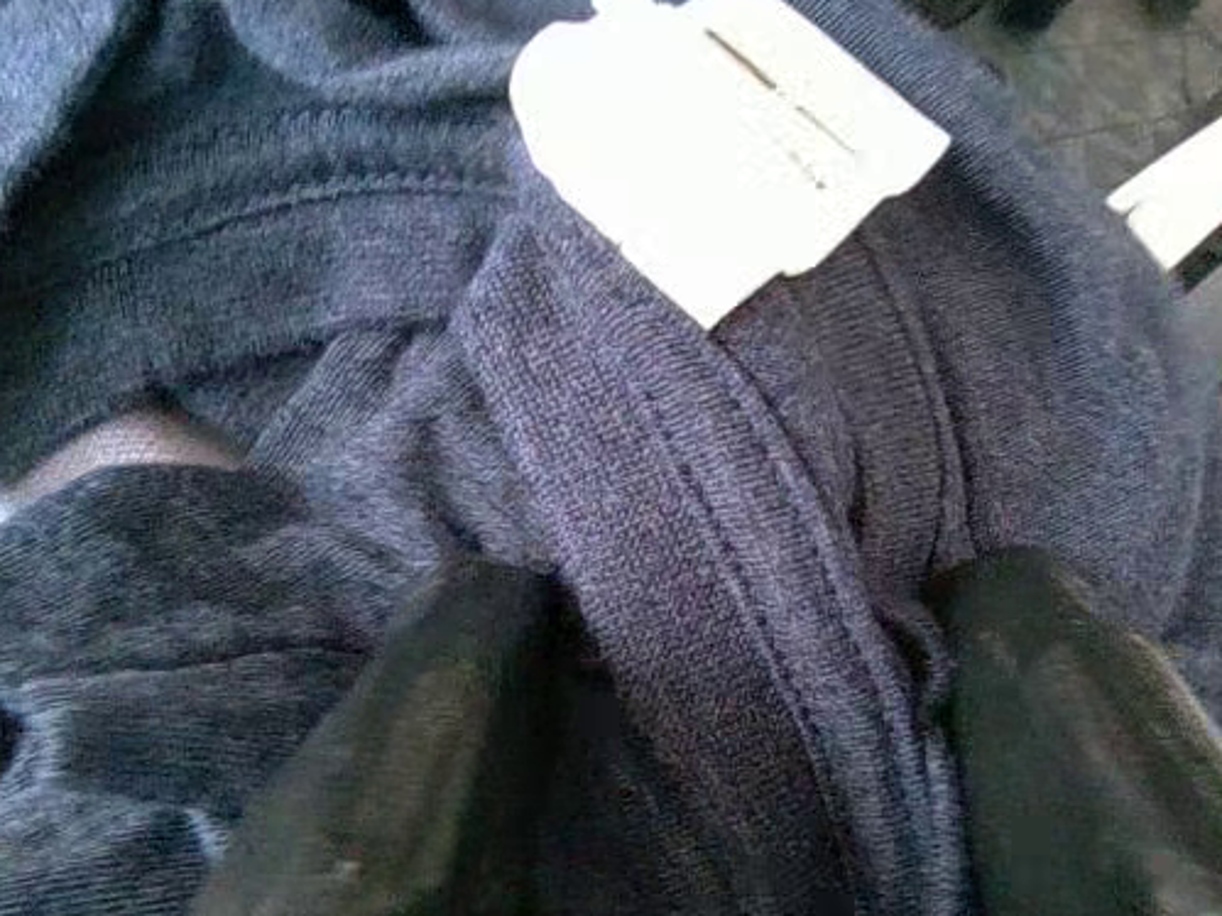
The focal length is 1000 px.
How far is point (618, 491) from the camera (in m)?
0.085
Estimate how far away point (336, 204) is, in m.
0.100
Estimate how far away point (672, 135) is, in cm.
9.0
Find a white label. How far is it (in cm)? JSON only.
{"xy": [721, 140], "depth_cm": 9.0}
